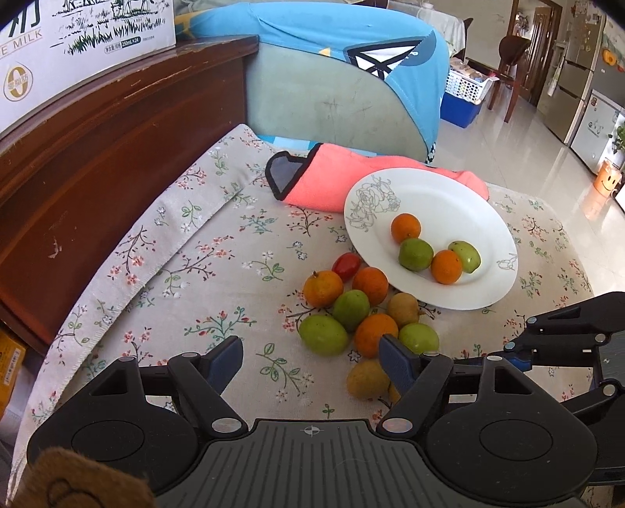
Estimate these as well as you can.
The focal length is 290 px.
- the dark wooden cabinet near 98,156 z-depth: 7.2 in
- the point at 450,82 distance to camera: 52.2 in
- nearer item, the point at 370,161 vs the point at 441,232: The point at 441,232
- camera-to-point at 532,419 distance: 1.9 in
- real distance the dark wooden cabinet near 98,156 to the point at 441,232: 13.7 in
